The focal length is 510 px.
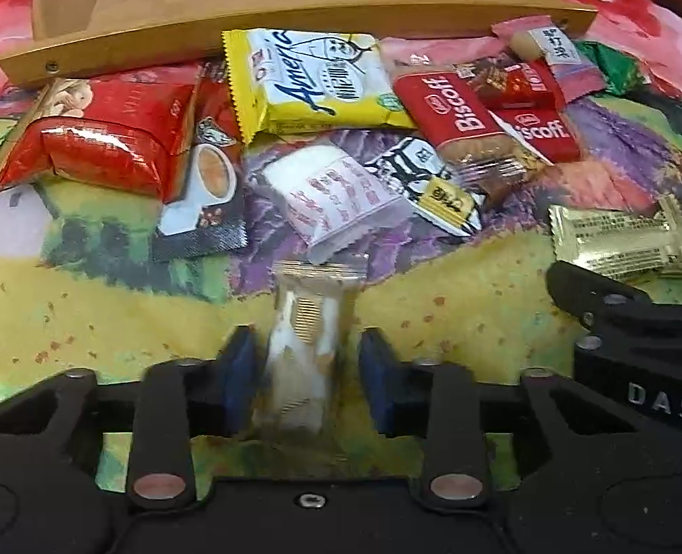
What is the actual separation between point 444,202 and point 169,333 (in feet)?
0.380

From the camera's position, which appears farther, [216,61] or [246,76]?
[216,61]

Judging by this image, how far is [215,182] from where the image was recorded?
0.606 ft

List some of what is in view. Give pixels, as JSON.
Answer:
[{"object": "clear-wrapped pale snack", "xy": [307, 333]}]

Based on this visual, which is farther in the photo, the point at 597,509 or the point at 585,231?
the point at 585,231

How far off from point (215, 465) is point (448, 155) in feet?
0.466

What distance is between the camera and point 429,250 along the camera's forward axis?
0.196 metres

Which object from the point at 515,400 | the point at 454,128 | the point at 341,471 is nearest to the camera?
the point at 515,400

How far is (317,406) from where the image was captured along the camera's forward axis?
5.67 inches

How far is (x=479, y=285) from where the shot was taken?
0.192 meters

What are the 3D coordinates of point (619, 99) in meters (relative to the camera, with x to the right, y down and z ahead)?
(0.169, -0.101, 0.256)

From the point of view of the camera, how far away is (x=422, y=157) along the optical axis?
200 millimetres

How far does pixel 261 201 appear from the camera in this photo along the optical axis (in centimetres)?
20.1

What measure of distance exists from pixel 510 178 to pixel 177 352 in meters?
0.147

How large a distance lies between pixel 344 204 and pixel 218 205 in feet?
0.153

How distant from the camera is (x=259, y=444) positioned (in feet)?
0.471

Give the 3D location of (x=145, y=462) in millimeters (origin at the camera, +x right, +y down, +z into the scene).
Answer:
(-28, 28, 67)

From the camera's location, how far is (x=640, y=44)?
32.4cm
